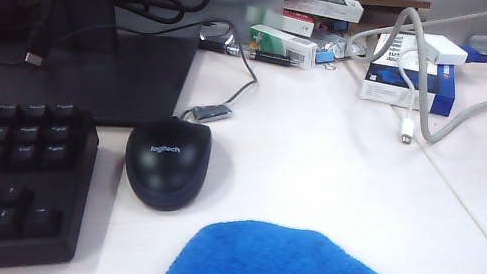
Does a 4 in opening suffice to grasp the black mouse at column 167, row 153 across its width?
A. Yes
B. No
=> A
